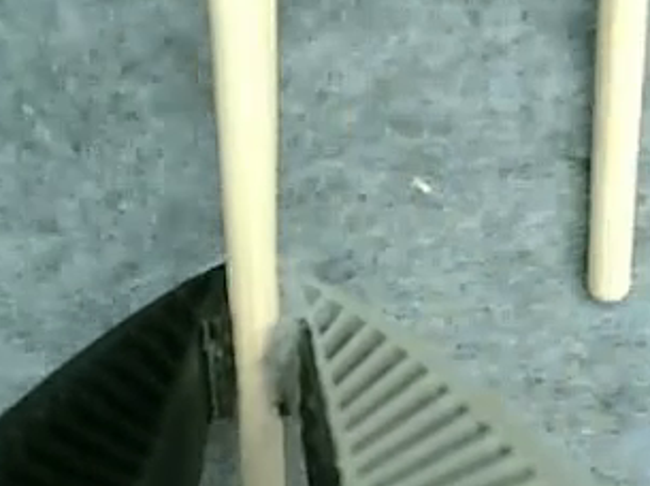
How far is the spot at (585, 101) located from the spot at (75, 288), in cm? roughly 7.5 cm
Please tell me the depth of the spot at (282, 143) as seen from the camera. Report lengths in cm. roughly 12.7 cm
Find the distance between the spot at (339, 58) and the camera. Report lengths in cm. roughly 12.1 cm
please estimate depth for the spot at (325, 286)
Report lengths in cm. roughly 12.6 cm
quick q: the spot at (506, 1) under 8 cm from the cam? nope
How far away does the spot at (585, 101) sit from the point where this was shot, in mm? roughly 128 mm
